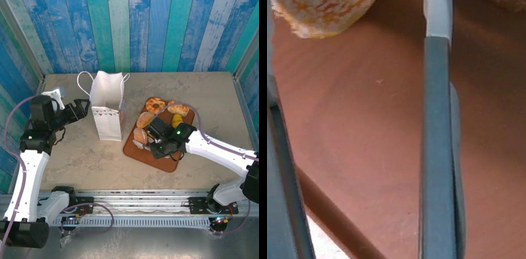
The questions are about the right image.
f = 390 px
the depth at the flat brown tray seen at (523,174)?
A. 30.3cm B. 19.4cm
B. 19.4cm
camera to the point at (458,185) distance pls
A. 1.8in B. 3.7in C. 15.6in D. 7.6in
B. 3.7in
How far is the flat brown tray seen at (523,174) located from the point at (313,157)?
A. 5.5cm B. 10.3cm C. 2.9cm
B. 10.3cm
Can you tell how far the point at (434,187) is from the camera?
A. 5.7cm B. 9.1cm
B. 9.1cm
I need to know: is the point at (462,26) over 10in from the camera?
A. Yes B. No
B. No
